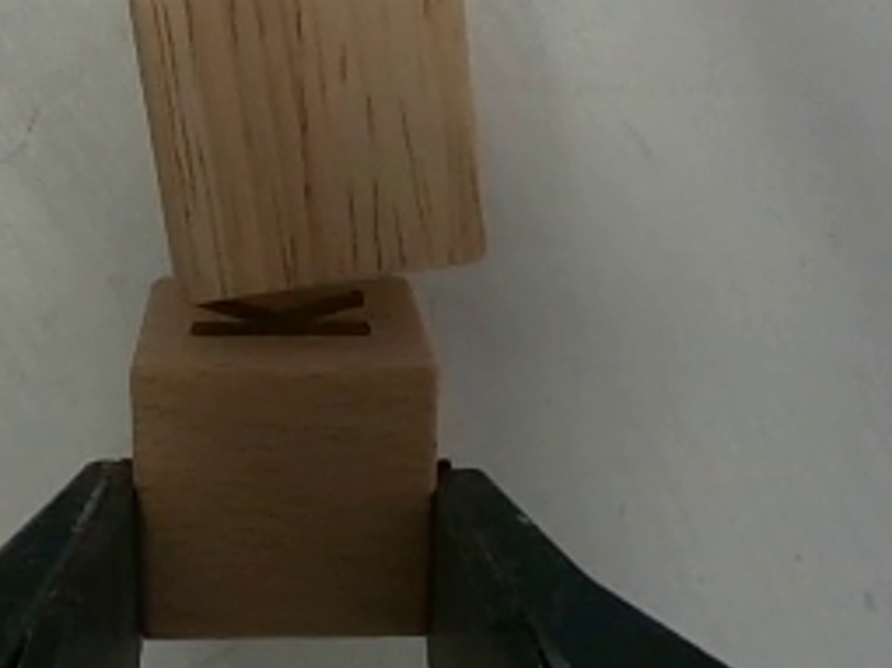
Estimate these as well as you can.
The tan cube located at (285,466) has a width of 2.9 centimetres.
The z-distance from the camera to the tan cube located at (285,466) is 13.4 centimetres.
